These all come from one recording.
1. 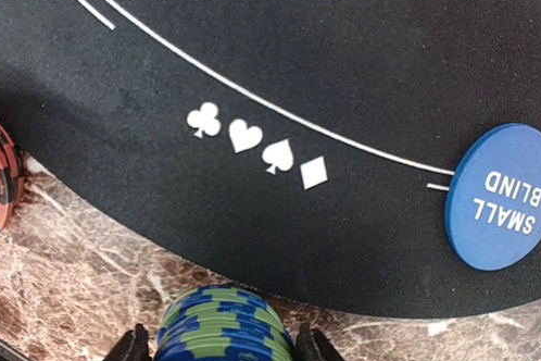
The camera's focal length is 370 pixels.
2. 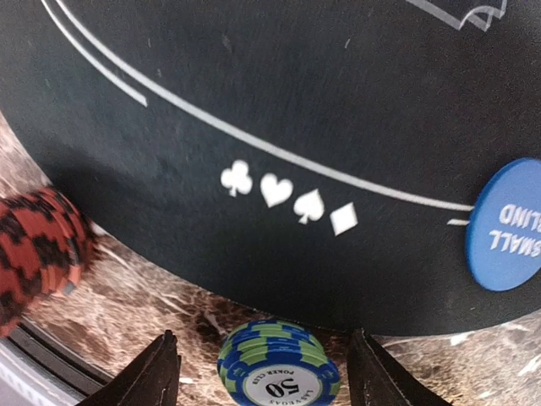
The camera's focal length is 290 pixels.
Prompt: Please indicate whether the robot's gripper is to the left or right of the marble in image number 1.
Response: right

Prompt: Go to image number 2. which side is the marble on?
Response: left

